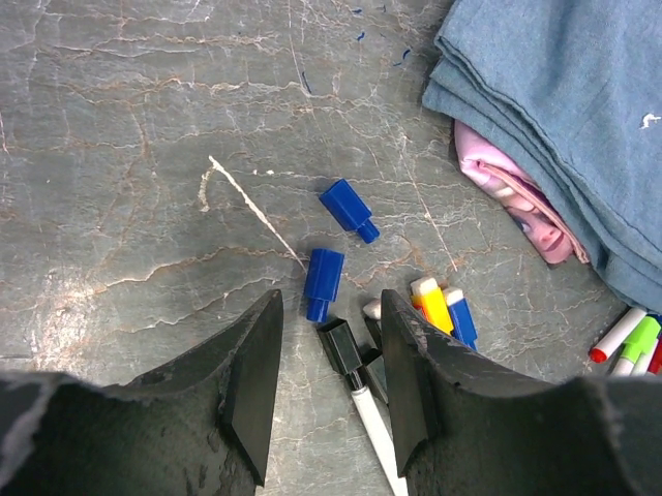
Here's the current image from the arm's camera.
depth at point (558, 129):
0.22 metres.
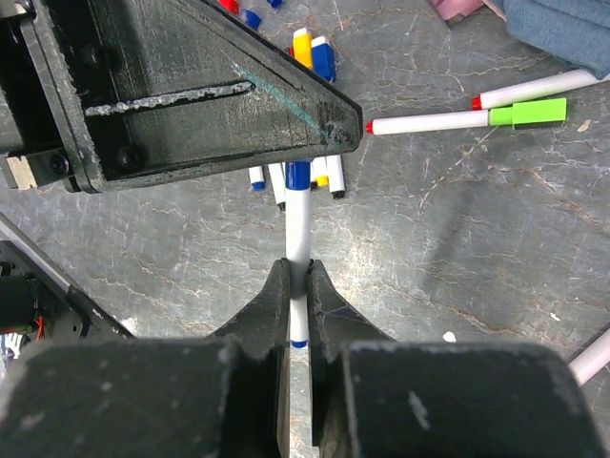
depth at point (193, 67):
0.11 metres.
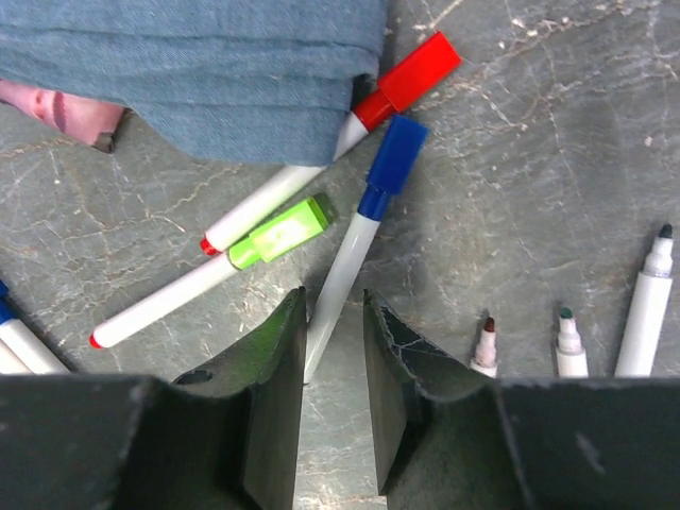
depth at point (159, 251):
0.16 metres.
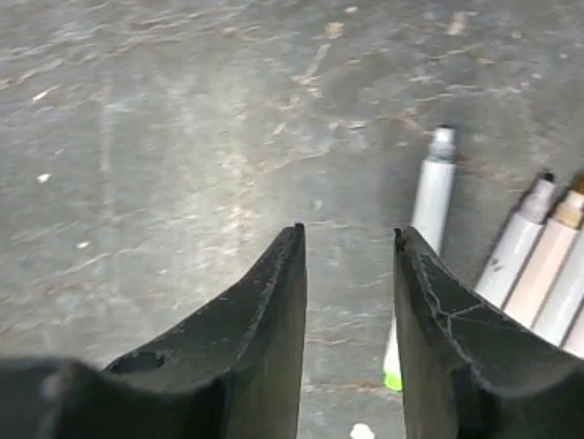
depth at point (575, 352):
0.18 metres.
